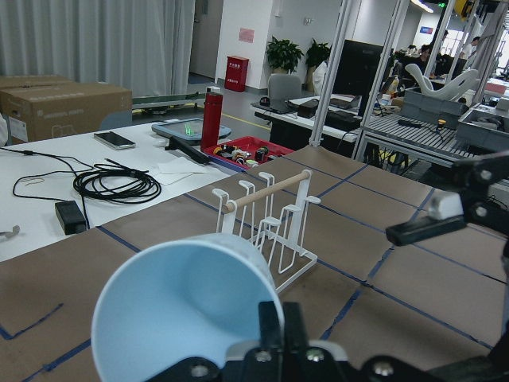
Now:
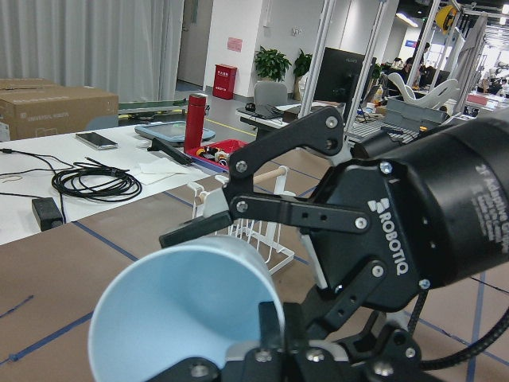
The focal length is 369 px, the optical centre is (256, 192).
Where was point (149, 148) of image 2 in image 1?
[166, 147]
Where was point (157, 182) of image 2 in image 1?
[175, 182]
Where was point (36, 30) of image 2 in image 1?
[50, 27]
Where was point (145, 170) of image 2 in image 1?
[163, 170]
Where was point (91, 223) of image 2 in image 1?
[115, 228]
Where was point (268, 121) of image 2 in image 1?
[283, 116]
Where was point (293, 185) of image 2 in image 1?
[315, 186]
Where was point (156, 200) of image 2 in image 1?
[177, 202]
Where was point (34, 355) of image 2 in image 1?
[68, 366]
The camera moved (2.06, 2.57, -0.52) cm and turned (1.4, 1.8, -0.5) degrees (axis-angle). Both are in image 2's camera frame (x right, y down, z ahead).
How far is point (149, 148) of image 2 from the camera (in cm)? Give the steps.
Match in image 1: (166, 147)
Lens distortion: small
With the camera's turn undone = (166, 147) rotated by (-1.4, -1.8, 0.5) degrees = (154, 155)
Shift in y = 155 - 148 = 7 px, too small to triangulate
Depth by eye ≈ 138.0 cm
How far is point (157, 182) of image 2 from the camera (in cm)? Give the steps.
Match in image 1: (175, 182)
Lens distortion: small
With the camera's turn undone = (175, 182) rotated by (-1.4, -1.8, 0.5) degrees = (163, 190)
Shift in y = 190 - 182 = 8 px, too small to triangulate
Depth by eye ≈ 113.5 cm
